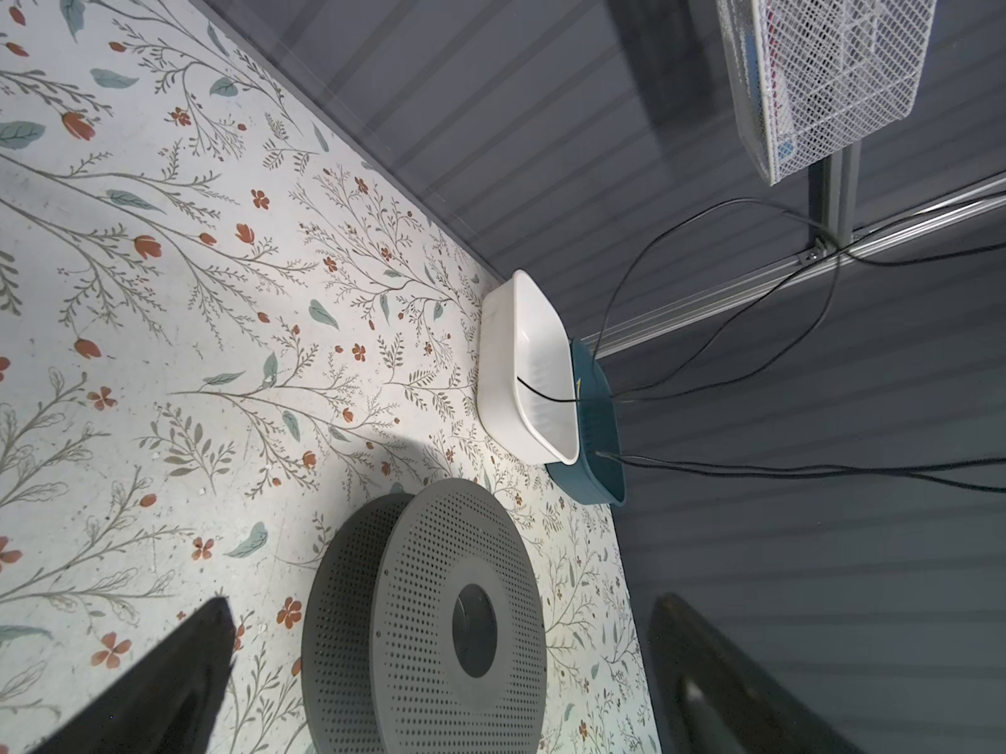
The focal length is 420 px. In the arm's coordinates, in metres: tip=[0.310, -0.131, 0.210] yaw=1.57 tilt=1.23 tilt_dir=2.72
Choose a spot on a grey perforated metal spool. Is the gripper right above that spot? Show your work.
Grey perforated metal spool: at (455, 545)
Where the gripper would land: (123, 651)
Error right in the image ~ 0.171 m
Error up in the image ~ 0.062 m
Image right, in the arm's axes = (cos(yaw), sin(yaw)) = (cos(1.57), sin(1.57)) = (0.001, 1.000)
Image up, in the arm's axes = (-sin(yaw), cos(yaw)) = (-1.000, 0.001)
Move = error right * image right + error up * image up = 0.171 * (0.001, 1.000) + 0.062 * (-1.000, 0.001) = (-0.062, 0.171) m
Goal = tip + move = (0.310, -0.131) + (-0.062, 0.171) = (0.248, 0.040) m
Distance to move = sqrt((-0.062)**2 + 0.171**2) = 0.182 m
Lined up (within 0.02 m)? 0.182 >= 0.02, so no
